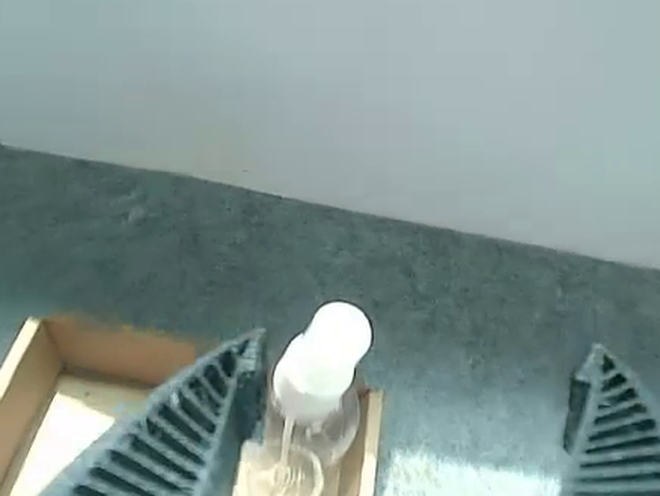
The surface at (71, 299) lies at roughly 34.6 cm from the camera.
In this image, the depth of the surface at (268, 228) is roughly 39.1 cm.
The actual distance between the surface at (177, 254) and the surface at (71, 299) is close to 5.8 cm.
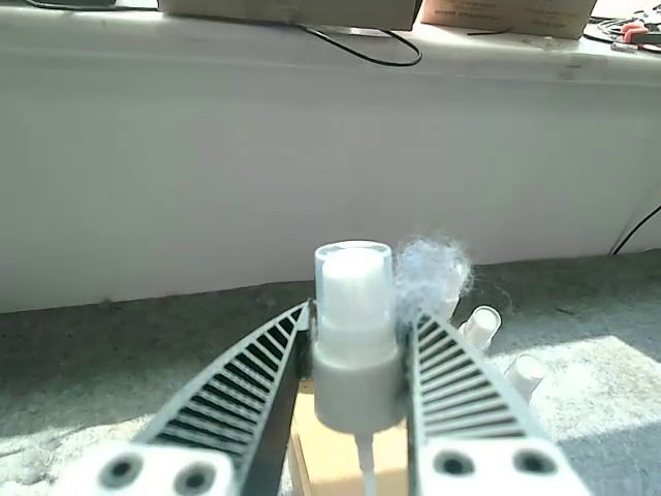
The surface at (636, 297) lies at roughly 59.0 cm from the camera.
In this image, the depth of the surface at (300, 474) is roughly 30.3 cm.
The actual distance between the surface at (164, 295) and the surface at (429, 131) is close to 31.7 cm.
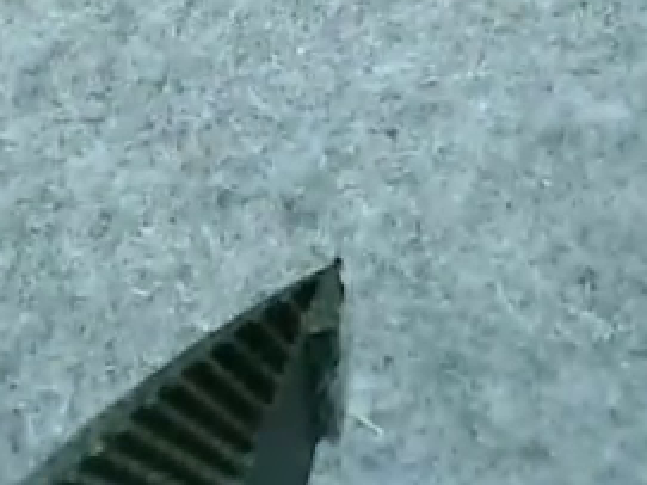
The surface at (304, 194) lies at roughly 15.6 cm from the camera.
In this image, the depth of the surface at (77, 58) is roughly 17.3 cm.
The actual distance between the surface at (94, 101) and the surface at (44, 259) is close to 2.6 cm.
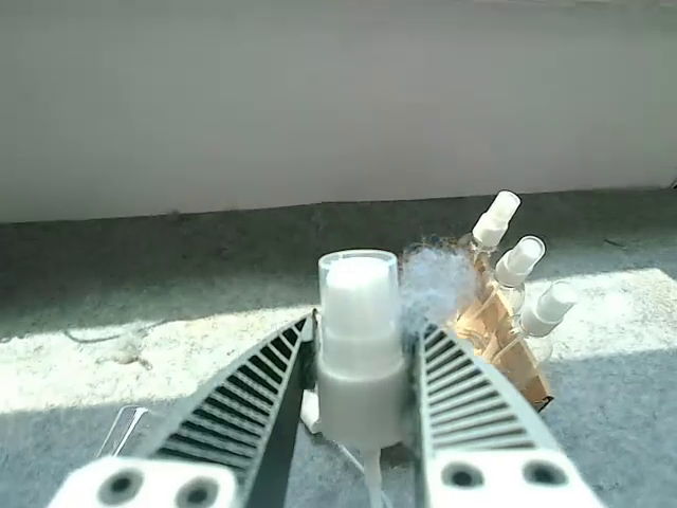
The surface at (204, 352) lies at roughly 41.0 cm from the camera.
In this image, the depth of the surface at (245, 90) is roughly 43.8 cm.
The actual distance between the surface at (245, 90) and the surface at (93, 76) is close to 12.6 cm.
